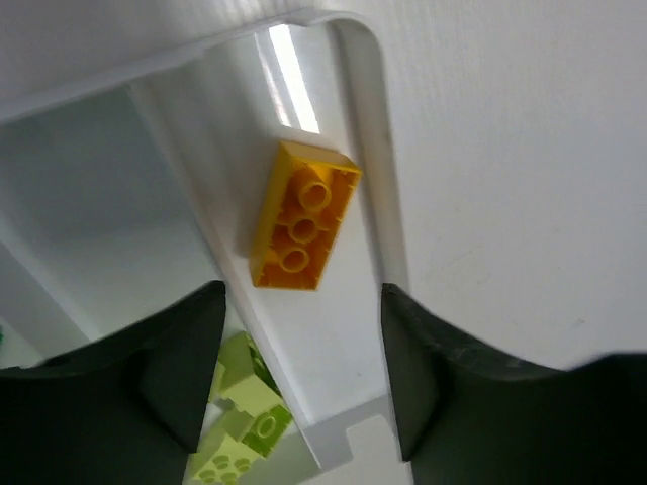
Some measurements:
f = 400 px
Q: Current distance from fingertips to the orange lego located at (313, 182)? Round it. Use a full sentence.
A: The gap from the gripper tips to the orange lego located at (313, 182) is around 0.04 m.
